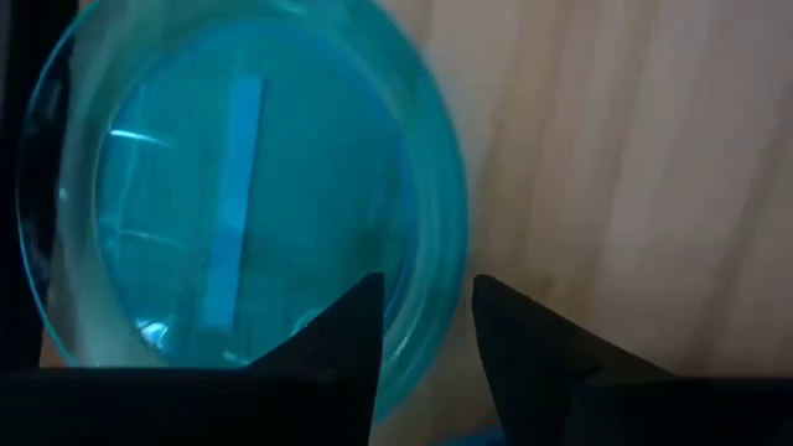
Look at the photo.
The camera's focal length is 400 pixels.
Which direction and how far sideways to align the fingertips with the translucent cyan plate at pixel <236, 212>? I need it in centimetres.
Left 5.9 centimetres.
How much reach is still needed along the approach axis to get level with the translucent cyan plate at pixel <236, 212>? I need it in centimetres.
1.7 centimetres.
